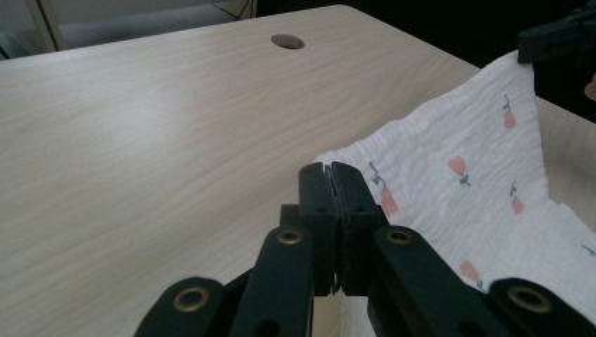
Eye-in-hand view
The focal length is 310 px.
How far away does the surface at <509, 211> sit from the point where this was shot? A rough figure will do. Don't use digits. Twenty-six centimetres.
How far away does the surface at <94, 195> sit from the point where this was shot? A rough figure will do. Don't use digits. Twenty-one centimetres.
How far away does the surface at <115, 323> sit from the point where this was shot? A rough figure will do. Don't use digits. Sixteen centimetres.
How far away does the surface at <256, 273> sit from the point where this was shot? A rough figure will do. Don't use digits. Six centimetres.
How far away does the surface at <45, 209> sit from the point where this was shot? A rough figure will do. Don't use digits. Nineteen centimetres.
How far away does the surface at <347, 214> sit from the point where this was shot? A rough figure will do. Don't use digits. Eight centimetres.
